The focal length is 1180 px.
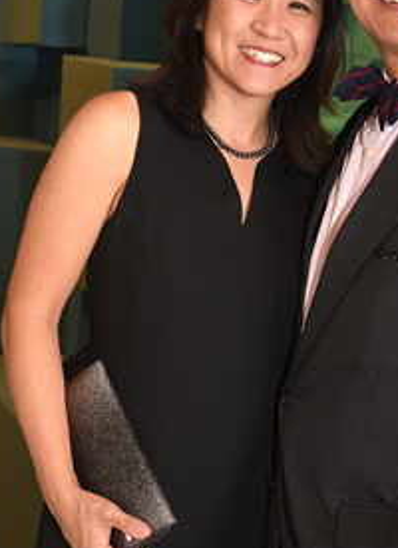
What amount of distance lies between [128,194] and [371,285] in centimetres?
43

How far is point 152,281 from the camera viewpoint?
1582 millimetres

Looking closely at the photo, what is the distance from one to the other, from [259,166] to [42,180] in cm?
31

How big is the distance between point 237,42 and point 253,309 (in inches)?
14.0

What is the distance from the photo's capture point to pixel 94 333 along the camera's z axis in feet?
5.44

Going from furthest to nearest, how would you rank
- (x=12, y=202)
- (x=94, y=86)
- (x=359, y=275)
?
(x=12, y=202) → (x=94, y=86) → (x=359, y=275)

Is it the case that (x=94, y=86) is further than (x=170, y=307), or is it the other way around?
(x=94, y=86)

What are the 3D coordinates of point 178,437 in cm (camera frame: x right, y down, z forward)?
(-3, 22, 159)

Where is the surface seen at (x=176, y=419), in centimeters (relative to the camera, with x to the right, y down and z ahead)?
(-3, 20, 159)

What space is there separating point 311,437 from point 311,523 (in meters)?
0.10

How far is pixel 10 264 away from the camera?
3330mm

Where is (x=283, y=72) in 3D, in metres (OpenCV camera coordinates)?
(0.11, -0.27, 1.59)

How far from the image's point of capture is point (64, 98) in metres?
2.96

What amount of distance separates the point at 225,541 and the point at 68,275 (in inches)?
16.7

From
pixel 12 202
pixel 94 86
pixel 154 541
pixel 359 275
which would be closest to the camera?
pixel 359 275

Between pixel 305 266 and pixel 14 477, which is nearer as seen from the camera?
pixel 305 266

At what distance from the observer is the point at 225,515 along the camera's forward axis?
161cm

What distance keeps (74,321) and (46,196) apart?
1.61m

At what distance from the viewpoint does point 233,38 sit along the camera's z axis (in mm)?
1575

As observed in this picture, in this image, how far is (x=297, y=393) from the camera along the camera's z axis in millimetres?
1366

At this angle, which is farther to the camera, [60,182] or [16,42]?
[16,42]

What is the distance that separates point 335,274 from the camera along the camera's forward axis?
4.32 ft

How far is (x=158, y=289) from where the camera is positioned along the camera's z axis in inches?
62.2
